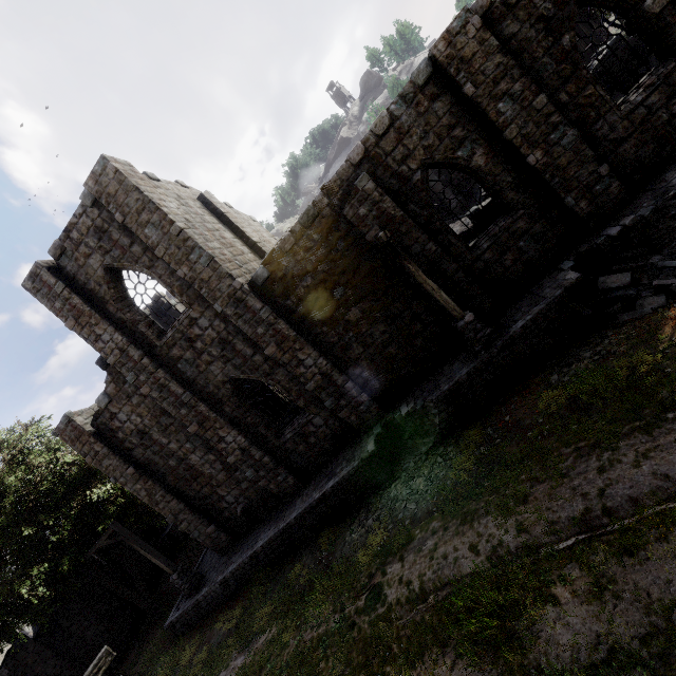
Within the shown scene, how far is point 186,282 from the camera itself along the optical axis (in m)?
12.1

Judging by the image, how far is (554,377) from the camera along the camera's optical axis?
29.8 ft

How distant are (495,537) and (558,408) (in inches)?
134

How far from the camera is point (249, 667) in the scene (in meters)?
9.60

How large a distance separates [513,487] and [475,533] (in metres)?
1.31

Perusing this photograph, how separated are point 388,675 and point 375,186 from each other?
38.7 feet

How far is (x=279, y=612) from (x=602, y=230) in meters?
15.0

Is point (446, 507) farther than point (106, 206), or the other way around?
point (106, 206)

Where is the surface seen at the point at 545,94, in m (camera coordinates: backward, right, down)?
(-9.20, 5.65, -6.62)

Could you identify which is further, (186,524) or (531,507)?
(186,524)

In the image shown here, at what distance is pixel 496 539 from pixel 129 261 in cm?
1370

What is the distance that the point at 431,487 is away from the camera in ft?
31.4

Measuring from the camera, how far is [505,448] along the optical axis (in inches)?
339

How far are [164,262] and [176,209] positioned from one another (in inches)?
76.8

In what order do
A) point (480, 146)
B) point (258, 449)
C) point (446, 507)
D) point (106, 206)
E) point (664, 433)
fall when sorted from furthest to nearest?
point (258, 449)
point (106, 206)
point (480, 146)
point (446, 507)
point (664, 433)

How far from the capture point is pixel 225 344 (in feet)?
41.3

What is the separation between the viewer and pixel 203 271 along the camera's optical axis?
11594 mm

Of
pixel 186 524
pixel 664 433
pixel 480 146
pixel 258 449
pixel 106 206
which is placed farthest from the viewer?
pixel 186 524

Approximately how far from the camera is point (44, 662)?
16141mm

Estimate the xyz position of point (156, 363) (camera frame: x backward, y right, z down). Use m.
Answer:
(-12.78, -6.85, 0.98)

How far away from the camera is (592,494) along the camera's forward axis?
6172 millimetres

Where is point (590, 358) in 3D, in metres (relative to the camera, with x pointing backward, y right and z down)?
(-8.64, 6.47, 0.53)
